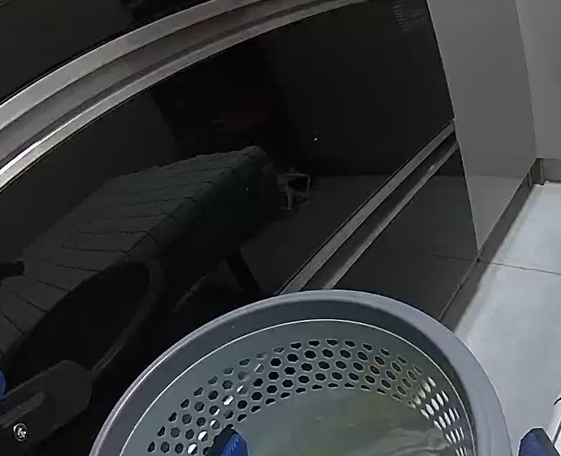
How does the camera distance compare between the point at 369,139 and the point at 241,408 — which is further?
the point at 369,139

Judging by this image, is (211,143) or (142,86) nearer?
(142,86)

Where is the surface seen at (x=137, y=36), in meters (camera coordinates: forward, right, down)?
(0.324, -0.122, -0.159)

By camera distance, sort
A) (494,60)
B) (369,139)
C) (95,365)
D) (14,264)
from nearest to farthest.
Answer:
(14,264)
(95,365)
(369,139)
(494,60)

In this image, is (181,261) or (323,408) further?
(181,261)

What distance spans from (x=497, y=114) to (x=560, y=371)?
1.847 ft

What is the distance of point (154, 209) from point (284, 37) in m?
0.222

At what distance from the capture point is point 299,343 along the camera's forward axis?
1.075 feet

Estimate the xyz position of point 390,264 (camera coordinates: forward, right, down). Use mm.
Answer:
(615, 156, 51)

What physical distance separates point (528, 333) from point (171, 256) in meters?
0.689

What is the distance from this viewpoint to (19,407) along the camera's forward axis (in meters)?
0.118

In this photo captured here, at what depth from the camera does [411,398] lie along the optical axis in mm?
288

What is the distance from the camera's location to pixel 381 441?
336 mm

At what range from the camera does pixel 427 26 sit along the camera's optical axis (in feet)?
2.075

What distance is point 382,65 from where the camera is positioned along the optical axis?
0.560m

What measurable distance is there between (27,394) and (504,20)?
1.095 m

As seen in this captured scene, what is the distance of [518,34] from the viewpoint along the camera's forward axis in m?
0.940

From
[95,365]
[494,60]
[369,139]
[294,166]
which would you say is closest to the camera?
[95,365]

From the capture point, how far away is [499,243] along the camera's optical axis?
0.982 meters

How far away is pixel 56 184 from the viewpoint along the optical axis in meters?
0.301

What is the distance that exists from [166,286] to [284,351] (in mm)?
121

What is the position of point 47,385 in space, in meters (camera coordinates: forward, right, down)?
(0.132, -0.084, 0.047)

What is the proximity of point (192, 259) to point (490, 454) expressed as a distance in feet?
0.978
